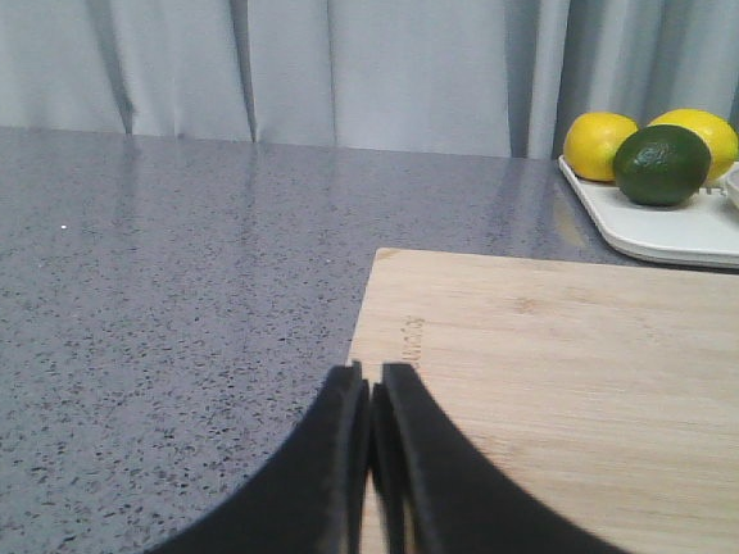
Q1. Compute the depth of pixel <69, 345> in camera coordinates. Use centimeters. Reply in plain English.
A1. In camera coordinates, pixel <69, 345> has a depth of 29.3cm.

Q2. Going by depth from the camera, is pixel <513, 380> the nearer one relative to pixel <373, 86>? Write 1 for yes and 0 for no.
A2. 1

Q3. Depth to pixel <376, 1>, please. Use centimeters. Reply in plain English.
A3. Pixel <376, 1> is at a depth of 61.3cm.

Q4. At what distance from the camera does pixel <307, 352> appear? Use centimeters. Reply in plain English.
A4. The picture puts pixel <307, 352> at a depth of 29.5cm.

